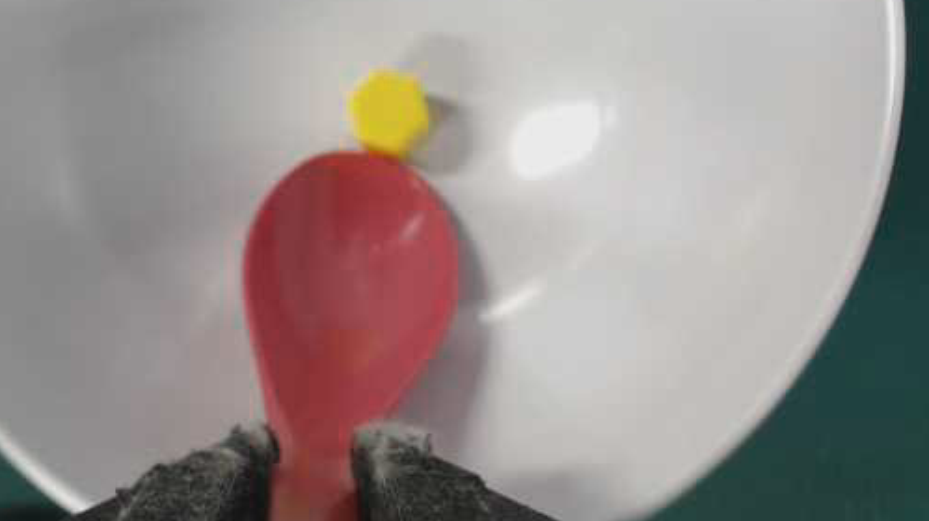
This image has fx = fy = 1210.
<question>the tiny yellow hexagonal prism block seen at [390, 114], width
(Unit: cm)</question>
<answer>Close to 1.5 centimetres.</answer>
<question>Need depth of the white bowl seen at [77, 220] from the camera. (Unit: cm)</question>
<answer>21.2 centimetres.</answer>
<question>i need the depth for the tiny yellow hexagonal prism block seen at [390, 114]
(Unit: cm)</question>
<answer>That's 21.0 centimetres.</answer>
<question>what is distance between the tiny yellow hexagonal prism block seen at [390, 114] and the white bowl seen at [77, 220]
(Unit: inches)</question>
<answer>About 2.3 inches.</answer>
